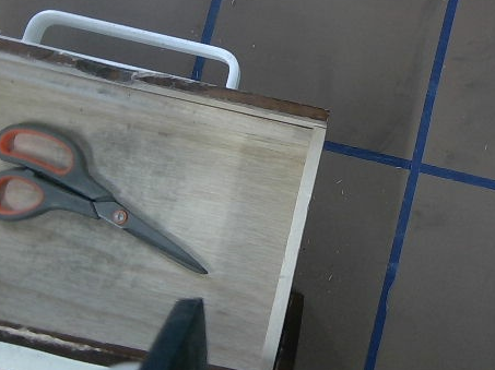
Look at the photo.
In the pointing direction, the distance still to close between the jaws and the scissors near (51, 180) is 9.4 inches.
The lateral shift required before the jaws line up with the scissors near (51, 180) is 8.8 inches left.
